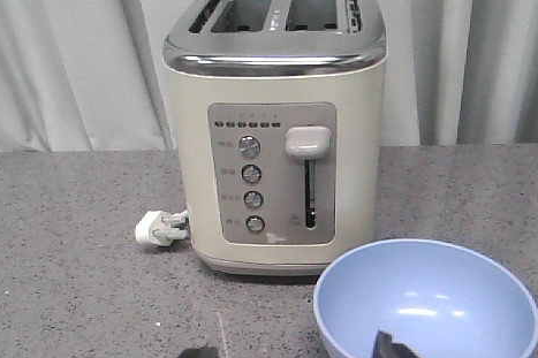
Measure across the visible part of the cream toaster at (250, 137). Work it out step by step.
Real size ≈ 13.6 cm
Endpoints: (176, 137), (378, 137)
Size in pixels = 378 - 176 = 202 px
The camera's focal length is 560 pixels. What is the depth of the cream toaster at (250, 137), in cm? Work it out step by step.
Depth = focal length × real size / size in pixels = 560 × 13.6 / 202 = 37.7 cm
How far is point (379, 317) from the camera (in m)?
0.395
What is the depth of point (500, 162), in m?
0.597
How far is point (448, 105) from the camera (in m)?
0.621
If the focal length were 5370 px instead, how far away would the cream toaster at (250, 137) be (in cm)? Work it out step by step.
Depth = focal length × real size / size in pixels = 5370 × 13.6 / 202 = 361.5 cm
